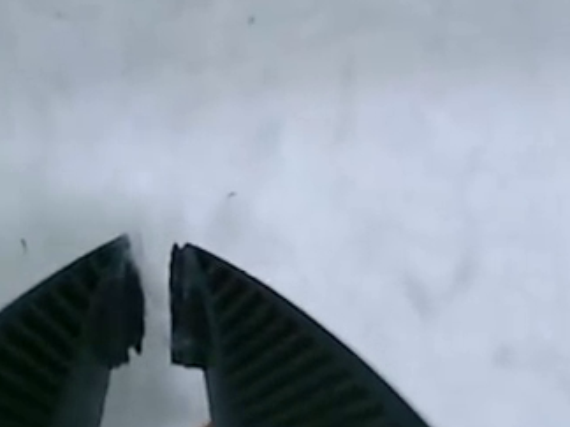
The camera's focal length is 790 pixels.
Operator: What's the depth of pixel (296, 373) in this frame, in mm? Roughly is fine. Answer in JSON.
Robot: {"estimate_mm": 104}
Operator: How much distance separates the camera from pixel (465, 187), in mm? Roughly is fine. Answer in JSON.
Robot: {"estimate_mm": 156}
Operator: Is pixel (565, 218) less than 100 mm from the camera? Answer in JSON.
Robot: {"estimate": false}
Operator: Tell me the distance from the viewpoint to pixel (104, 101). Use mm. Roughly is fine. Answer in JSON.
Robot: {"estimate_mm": 151}
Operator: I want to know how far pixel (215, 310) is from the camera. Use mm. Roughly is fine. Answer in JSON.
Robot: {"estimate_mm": 117}
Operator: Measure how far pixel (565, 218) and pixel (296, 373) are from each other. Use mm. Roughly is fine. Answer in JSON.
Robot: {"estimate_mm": 77}
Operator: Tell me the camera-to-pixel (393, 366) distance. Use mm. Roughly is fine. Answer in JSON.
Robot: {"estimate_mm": 155}
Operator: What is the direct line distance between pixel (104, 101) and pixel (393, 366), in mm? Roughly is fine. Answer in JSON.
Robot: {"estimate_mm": 75}
